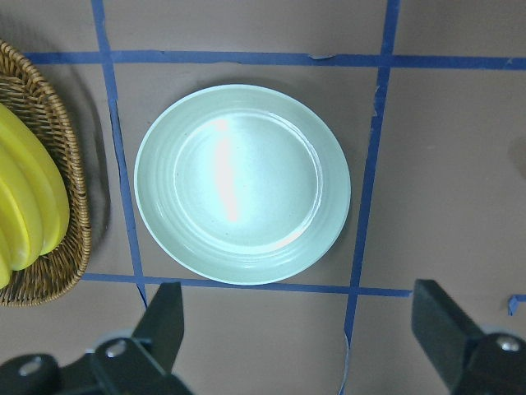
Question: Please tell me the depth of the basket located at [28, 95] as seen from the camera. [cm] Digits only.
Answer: 34.0

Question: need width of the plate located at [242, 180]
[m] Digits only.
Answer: 0.196

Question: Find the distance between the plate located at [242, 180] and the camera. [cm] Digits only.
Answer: 36.3

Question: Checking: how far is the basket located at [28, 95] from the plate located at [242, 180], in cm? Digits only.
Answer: 20.4

